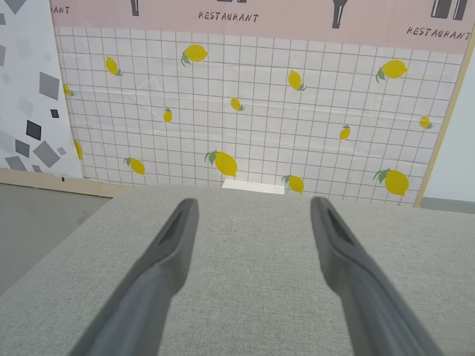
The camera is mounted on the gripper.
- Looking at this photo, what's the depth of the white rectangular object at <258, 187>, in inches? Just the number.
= 38.7
